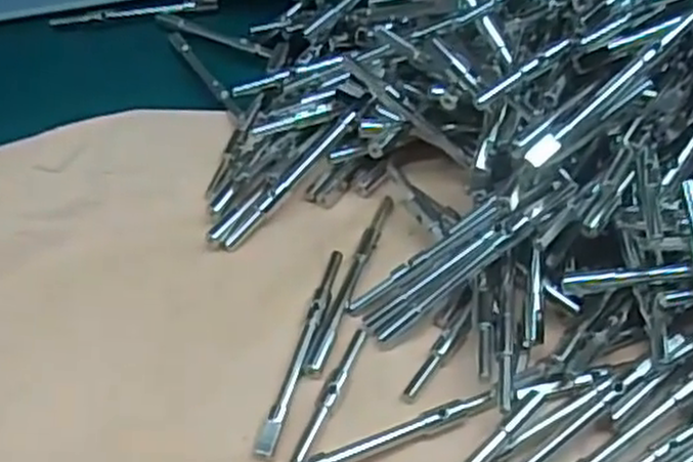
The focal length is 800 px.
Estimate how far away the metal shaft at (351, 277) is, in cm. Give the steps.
Edge pixels: (386, 196), (309, 376)
Actual size ≈ 9.7 cm
Size in pixels = sqrt((386 - 309)^2 + (376 - 196)^2) = 196 px
Distance from the camera = focal length * actual size / size in pixels = 800 * 9.7 / 196 = 39.6 cm
